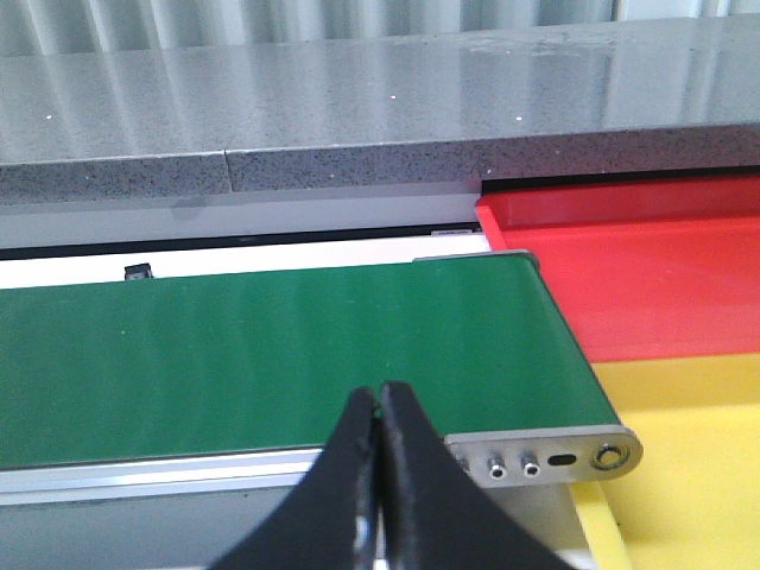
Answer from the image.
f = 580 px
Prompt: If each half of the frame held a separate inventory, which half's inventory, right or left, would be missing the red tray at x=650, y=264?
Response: Left

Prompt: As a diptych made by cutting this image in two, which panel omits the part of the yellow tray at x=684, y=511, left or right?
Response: Left

